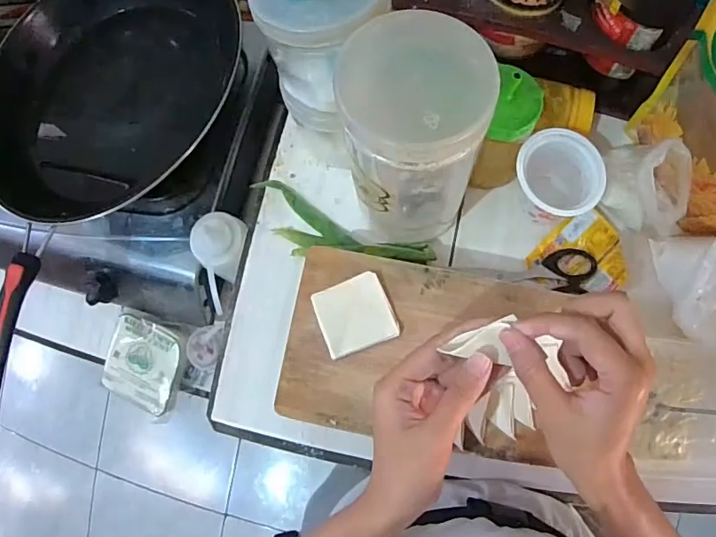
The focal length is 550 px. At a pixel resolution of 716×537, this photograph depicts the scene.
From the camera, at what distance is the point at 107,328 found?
68.1 centimetres

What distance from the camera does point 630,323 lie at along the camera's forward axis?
26.7 centimetres

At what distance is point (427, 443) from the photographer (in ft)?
0.934

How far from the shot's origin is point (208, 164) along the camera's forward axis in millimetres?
600

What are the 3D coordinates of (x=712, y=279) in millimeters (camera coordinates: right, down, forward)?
(275, 8, 361)

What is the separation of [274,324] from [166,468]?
1.070 m

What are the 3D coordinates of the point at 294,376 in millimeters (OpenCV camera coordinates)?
(-48, 81, 403)

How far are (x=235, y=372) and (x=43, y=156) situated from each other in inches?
14.65

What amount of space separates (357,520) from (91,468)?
1351 mm

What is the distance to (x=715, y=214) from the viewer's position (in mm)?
388

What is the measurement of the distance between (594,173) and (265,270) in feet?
0.951

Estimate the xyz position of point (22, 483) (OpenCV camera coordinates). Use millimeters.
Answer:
(-1019, 639, 1328)

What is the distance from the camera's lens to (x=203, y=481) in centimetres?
130.4

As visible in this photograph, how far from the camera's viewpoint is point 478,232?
0.476 meters

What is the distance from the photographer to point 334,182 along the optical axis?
495mm

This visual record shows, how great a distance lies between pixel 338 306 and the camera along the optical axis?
40.1cm
